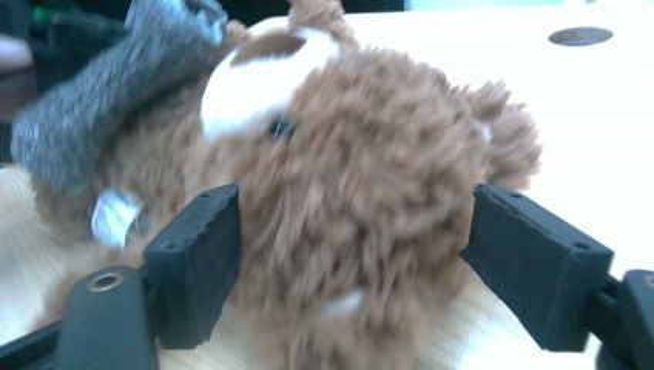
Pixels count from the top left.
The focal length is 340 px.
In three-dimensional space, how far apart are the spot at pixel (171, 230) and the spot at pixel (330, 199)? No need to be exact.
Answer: 4 cm
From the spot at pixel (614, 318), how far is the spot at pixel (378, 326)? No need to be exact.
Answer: 5 cm
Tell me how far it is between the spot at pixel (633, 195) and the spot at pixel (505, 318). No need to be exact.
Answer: 10 cm
